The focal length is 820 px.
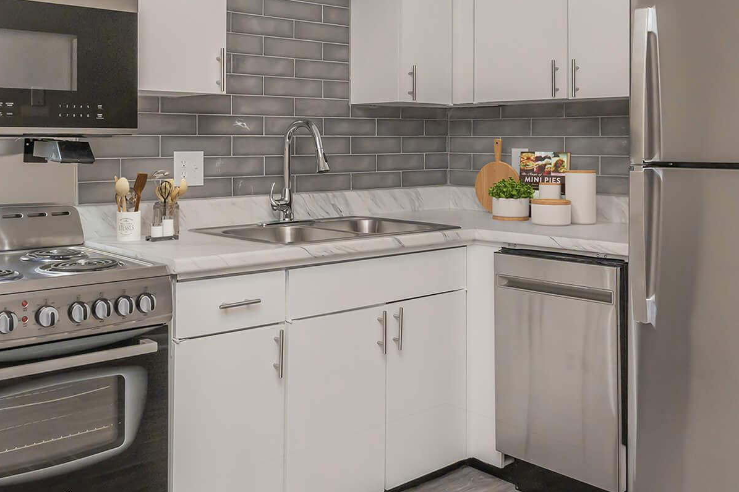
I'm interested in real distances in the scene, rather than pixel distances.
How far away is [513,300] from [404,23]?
3.82ft

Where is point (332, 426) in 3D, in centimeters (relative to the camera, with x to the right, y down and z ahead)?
(-12, 56, 260)

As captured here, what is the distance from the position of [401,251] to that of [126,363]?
3.48 feet

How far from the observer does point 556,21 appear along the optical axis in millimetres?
3071

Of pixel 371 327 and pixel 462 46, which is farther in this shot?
pixel 462 46

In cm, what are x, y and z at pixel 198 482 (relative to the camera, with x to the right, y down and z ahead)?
(-47, 64, 227)

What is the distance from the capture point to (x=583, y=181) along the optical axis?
3.05m

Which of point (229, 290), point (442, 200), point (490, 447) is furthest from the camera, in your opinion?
point (442, 200)

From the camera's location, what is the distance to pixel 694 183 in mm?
2165

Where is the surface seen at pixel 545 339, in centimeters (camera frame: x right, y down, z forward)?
(57, 30, 277)

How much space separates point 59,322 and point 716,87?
1695mm

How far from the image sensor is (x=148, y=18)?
7.98ft

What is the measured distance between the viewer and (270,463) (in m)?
2.44

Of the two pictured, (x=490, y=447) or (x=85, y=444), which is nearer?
(x=85, y=444)

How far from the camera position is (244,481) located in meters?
2.38

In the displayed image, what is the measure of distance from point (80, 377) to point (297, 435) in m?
0.80

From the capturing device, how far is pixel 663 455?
232cm

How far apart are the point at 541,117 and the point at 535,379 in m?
1.21

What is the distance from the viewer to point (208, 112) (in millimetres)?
2965

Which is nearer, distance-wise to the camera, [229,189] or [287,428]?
[287,428]

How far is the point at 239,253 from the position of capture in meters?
2.28

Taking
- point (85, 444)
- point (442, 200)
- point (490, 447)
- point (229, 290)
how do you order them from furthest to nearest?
point (442, 200) → point (490, 447) → point (229, 290) → point (85, 444)

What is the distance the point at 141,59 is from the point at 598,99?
1.62 m
